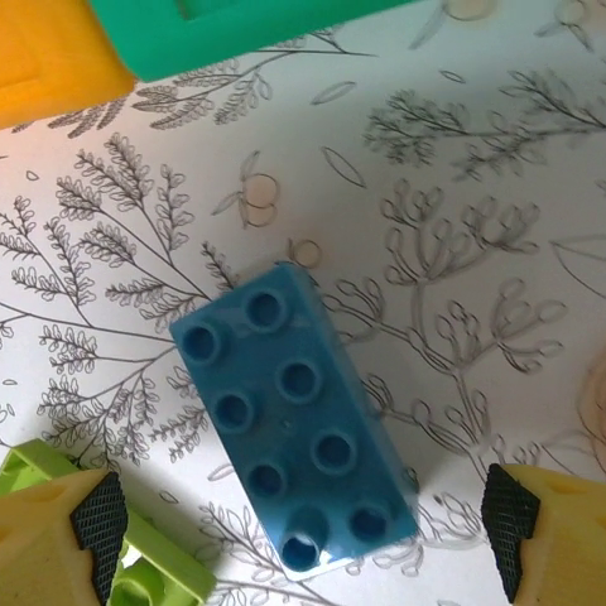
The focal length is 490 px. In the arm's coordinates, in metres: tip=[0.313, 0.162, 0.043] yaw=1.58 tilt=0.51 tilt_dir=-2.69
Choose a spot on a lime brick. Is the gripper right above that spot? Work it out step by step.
Lime brick: at (149, 561)
Going straight down, the gripper lands at: (315, 472)
Offset right in the image ~ -0.045 m
Offset up in the image ~ -0.028 m
Image right, in the arm's axes = (cos(yaw), sin(yaw)) = (cos(1.58), sin(1.58)) = (-0.009, 1.000)
Image up, in the arm's axes = (-sin(yaw), cos(yaw)) = (-1.000, -0.009)
Move = offset right * image right + offset up * image up = -0.045 * (-0.009, 1.000) + (-0.028) * (-1.000, -0.009) = (0.028, -0.045) m
New position = tip + move = (0.313, 0.162) + (0.028, -0.045) = (0.341, 0.117) m
Distance to move = sqrt(0.028**2 + (-0.045)**2) = 0.053 m
Lined up (within 0.02 m)? 0.053 >= 0.02, so no
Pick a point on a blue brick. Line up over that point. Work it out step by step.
Blue brick: at (294, 418)
Going straight down, the gripper lands at: (315, 472)
Offset right in the image ~ -0.004 m
Offset up in the image ~ 0.011 m
Image right, in the arm's axes = (cos(yaw), sin(yaw)) = (cos(1.58), sin(1.58)) = (-0.009, 1.000)
Image up, in the arm's axes = (-sin(yaw), cos(yaw)) = (-1.000, -0.009)
Move = offset right * image right + offset up * image up = -0.004 * (-0.009, 1.000) + 0.011 * (-1.000, -0.009) = (-0.011, -0.004) m
New position = tip + move = (0.313, 0.162) + (-0.011, -0.004) = (0.302, 0.158) m
Distance to move = sqrt((-0.011)**2 + (-0.004)**2) = 0.012 m
Lined up to begin with (within 0.02 m)? 0.012 < 0.02, so yes
